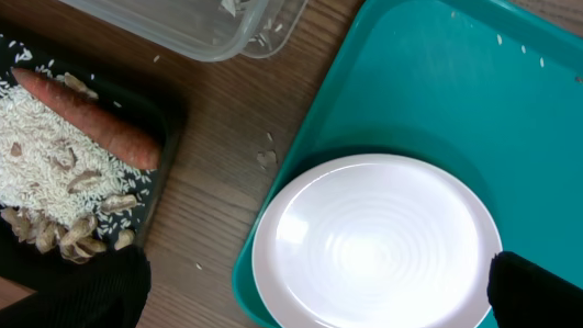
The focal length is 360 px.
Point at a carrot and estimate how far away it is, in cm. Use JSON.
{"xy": [120, 137], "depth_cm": 24.7}
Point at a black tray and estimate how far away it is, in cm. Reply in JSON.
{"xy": [8, 258], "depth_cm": 30.1}
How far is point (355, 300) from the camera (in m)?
0.301
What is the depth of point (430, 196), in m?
0.267
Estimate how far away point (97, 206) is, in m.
0.293
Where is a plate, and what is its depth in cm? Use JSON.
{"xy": [377, 242], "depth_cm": 28.5}
